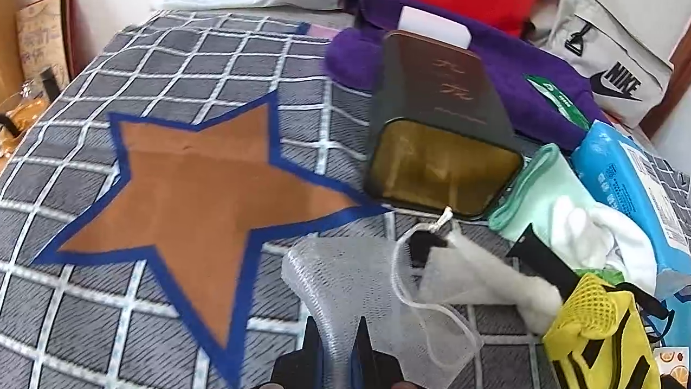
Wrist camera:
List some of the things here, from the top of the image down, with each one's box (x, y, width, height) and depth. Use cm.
- brown star: [36, 93, 345, 291]; 17.0 cm
- mint green cloth: [488, 144, 107, 102]; 18.4 cm

